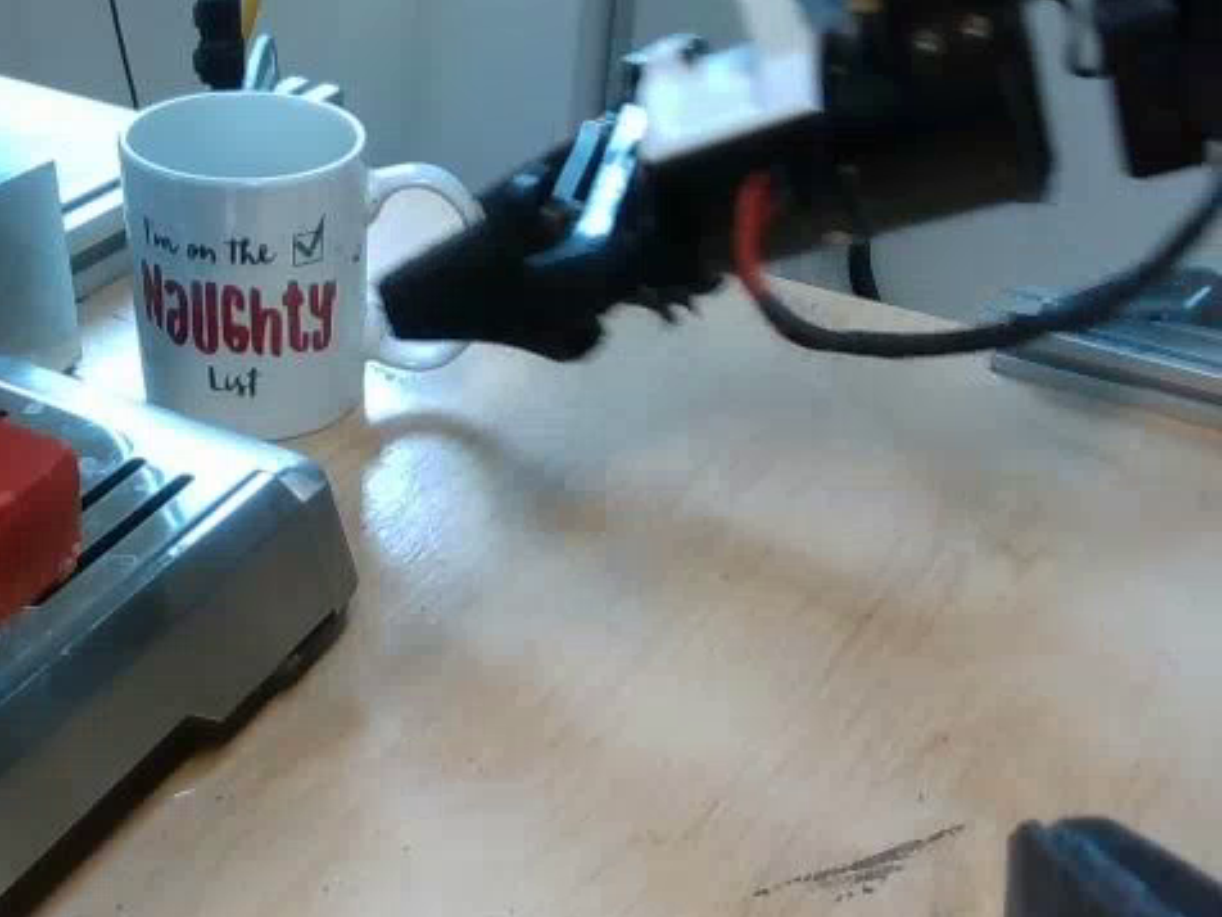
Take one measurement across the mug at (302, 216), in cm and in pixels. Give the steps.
Real size ≈ 11.4 cm
Opposite edges: (290, 97), (323, 424)
Apparent size = √((323 − 290)² + (424 − 97)²) = 329 px
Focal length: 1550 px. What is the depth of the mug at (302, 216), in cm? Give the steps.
Depth = focal length × real size / apparent size = 1550 × 11.4 / 329 = 53.7 cm
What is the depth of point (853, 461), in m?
0.54
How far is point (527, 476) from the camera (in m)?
0.53
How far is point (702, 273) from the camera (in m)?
0.47
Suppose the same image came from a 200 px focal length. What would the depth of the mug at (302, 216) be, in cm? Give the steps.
Depth = focal length × real size / apparent size = 200 × 11.4 / 329 = 6.9 cm
